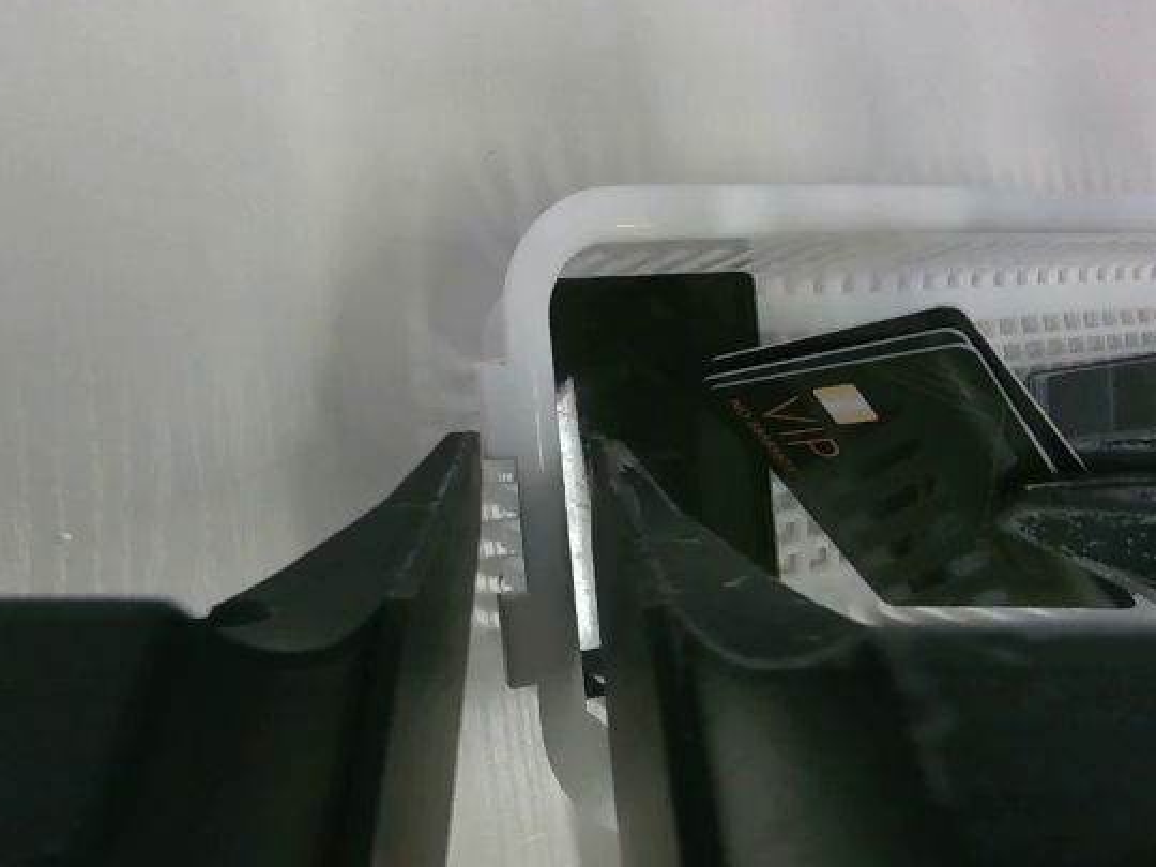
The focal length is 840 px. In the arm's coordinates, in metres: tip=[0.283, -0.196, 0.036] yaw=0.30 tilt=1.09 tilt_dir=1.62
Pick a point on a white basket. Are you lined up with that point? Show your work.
White basket: at (1062, 279)
Spot straight below the gripper: (530, 462)
Gap right in the picture ≈ 0.178 m
Gap up in the picture ≈ 0.056 m
Picture right, in the arm's axes = (cos(yaw), sin(yaw)) = (cos(0.30), sin(0.30)) = (0.955, 0.296)
Picture up, in the arm's axes = (-sin(yaw), cos(yaw)) = (-0.296, 0.955)
Move = gap right × picture right + gap up × picture up = 0.178 × (0.955, 0.296) + 0.056 × (-0.296, 0.955) = (0.153, 0.106) m
New position = tip + move = (0.283, -0.196) + (0.153, 0.106) = (0.436, -0.090) m
Distance to move = √(0.153² + 0.106²) = 0.186 m
Lined up (within 0.02 m)? 0.186 ≥ 0.02, so no
